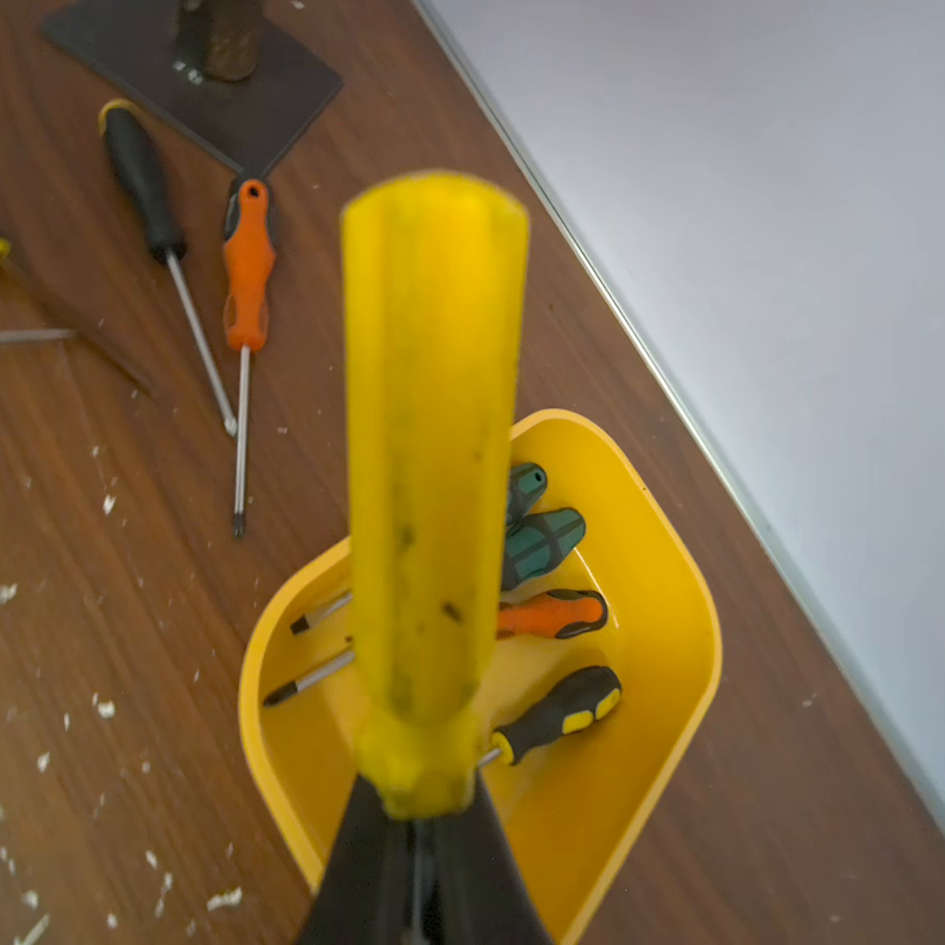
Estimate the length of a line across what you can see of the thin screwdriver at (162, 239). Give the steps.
True size ≈ 20.3 cm
Endpoints: (113, 101), (234, 436)
Apparent size = √((234 − 113)² + (436 − 101)²) = 356 px
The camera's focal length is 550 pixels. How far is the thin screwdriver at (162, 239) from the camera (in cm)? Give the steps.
Depth = focal length × true size / apparent size = 550 × 20.3 / 356 = 31.4 cm
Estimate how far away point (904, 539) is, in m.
0.412
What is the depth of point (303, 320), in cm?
35.2
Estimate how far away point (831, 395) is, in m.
0.415
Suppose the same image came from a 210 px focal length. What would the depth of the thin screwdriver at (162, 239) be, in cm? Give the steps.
Depth = focal length × true size / apparent size = 210 × 20.3 / 356 = 12.0 cm
